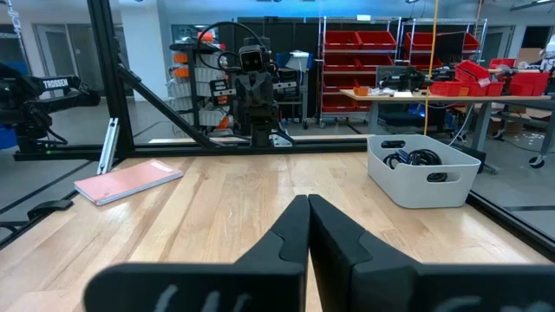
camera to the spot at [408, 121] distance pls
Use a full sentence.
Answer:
The depth at the spot at [408, 121] is 3.12 meters.
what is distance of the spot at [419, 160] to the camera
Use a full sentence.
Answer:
From the lens, the spot at [419, 160] is about 0.52 meters away.
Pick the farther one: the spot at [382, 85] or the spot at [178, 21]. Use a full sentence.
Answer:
Between the spot at [382, 85] and the spot at [178, 21], the greater distance from the camera belongs to the spot at [178, 21].
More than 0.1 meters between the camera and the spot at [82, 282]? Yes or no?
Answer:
Yes
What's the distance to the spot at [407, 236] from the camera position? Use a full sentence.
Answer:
The camera is separated from the spot at [407, 236] by 0.40 meters.
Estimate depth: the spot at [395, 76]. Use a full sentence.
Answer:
From the lens, the spot at [395, 76] is about 2.59 meters away.
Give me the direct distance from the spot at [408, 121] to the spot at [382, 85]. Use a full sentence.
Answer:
The vector from the spot at [408, 121] to the spot at [382, 85] has a length of 0.74 meters.
